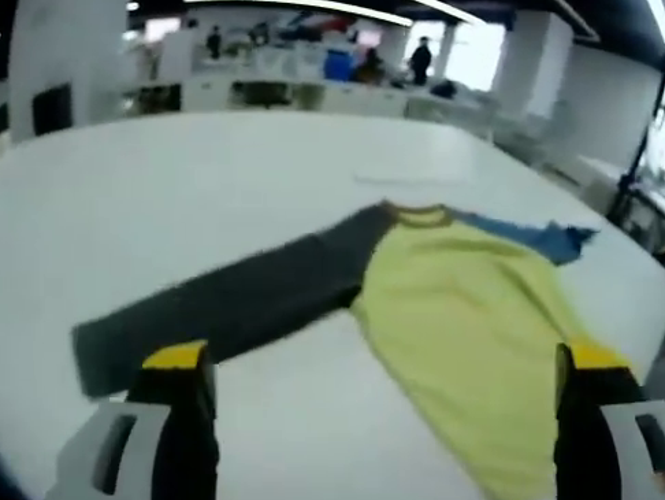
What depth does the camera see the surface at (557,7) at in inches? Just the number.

82.8

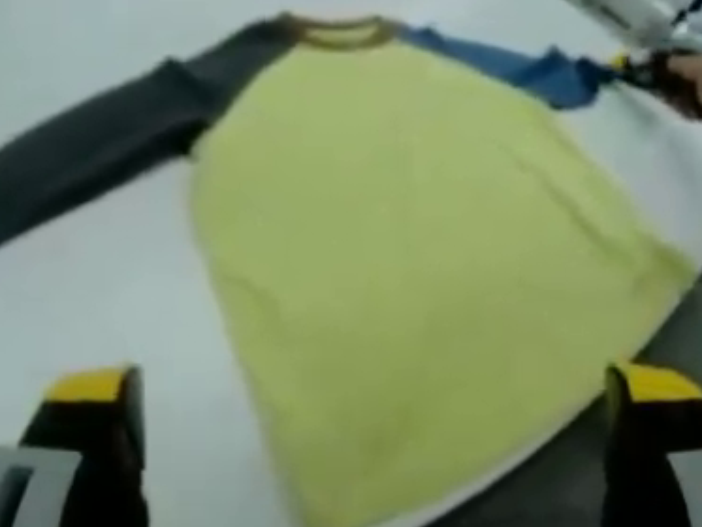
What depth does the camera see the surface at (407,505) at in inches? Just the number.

6.8

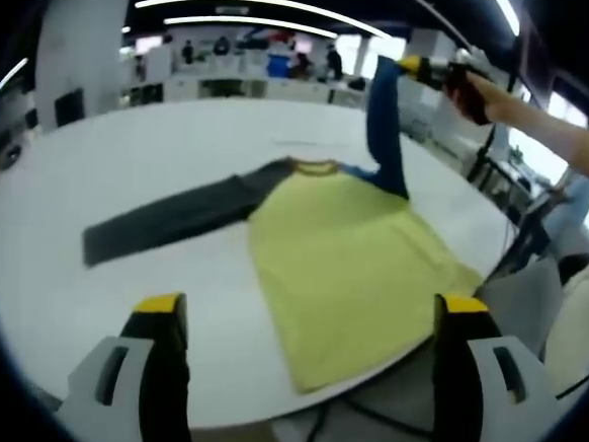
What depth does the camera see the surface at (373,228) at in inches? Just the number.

14.4

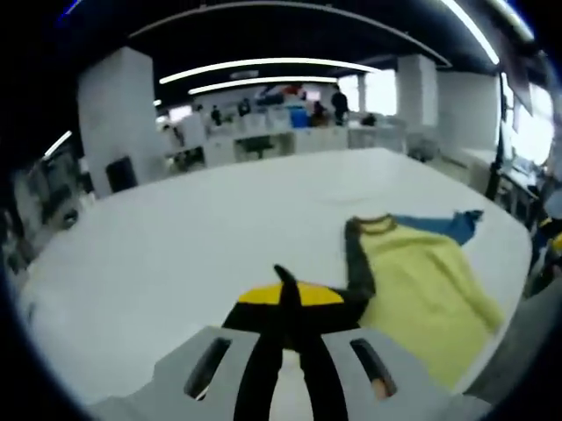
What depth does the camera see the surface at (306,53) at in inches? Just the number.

150.4

